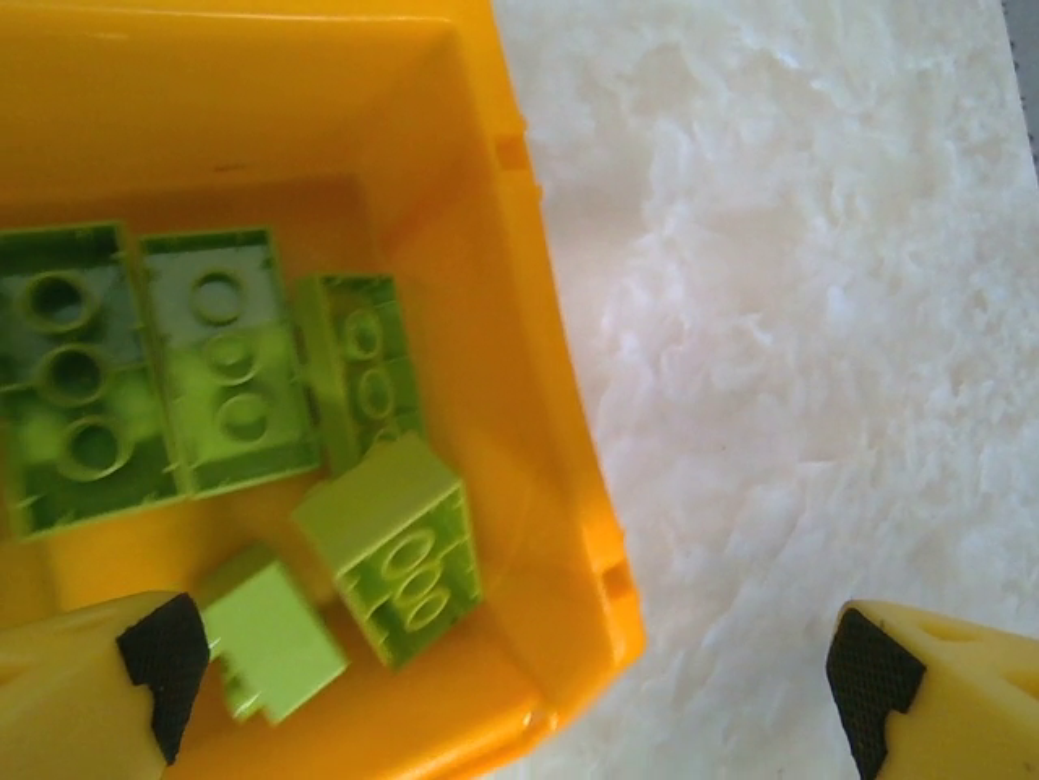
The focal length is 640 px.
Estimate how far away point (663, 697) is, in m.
0.231
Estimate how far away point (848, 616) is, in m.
0.090
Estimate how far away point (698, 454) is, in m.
0.242
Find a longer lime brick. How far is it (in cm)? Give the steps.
Position in the image: (387, 524)
Opposite edges: (337, 588), (467, 507)
Size in pixels = sqrt((467 - 337)^2 + (588 - 507)^2) = 153 px
Real size ≈ 3.4 cm
Distance from the camera = focal length * real size / size in pixels = 640 * 3.4 / 153 = 14.2 cm
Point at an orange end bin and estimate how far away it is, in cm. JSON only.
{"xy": [351, 125], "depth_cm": 16.3}
